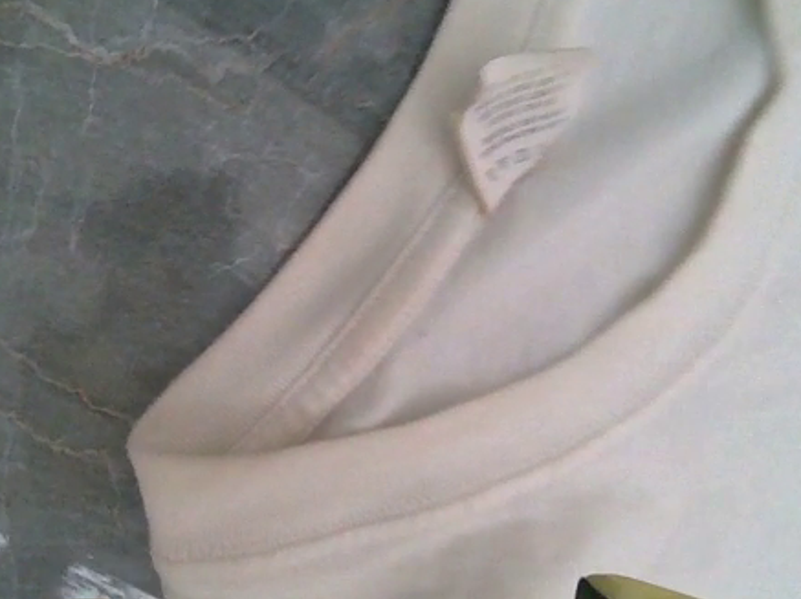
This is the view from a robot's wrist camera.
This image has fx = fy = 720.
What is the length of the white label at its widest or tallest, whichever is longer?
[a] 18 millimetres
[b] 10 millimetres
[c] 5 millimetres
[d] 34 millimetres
d
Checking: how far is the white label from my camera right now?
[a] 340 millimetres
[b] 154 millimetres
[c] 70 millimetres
b
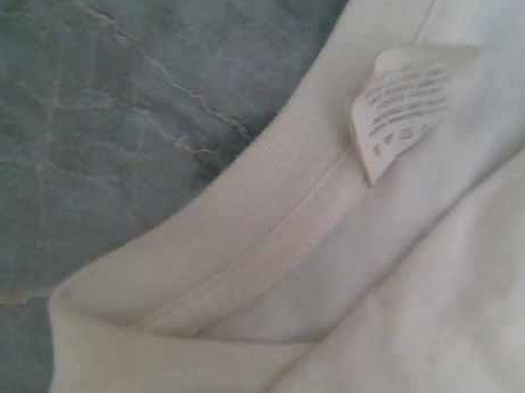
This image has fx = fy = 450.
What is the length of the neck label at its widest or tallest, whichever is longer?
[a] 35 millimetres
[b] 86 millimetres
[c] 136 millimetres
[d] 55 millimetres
a
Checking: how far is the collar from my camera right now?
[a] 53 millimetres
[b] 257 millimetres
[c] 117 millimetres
c
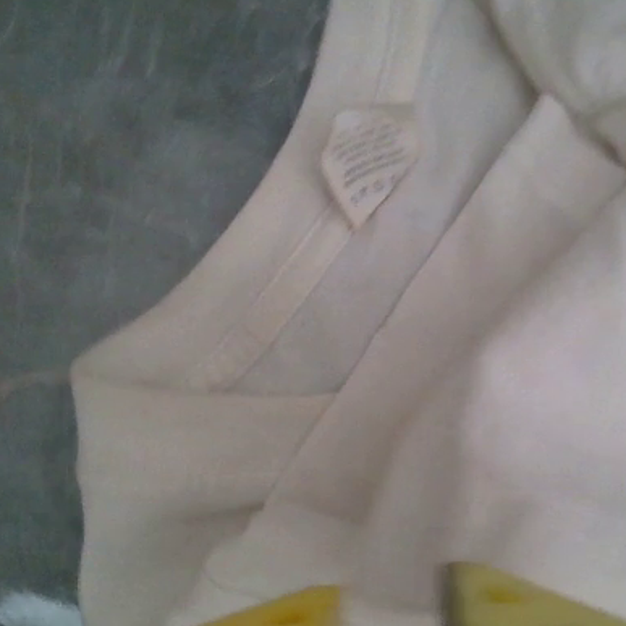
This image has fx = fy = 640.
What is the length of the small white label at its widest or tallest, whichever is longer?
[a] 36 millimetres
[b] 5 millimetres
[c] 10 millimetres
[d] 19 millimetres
a
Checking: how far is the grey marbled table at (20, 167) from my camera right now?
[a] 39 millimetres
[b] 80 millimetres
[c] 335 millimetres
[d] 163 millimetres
d
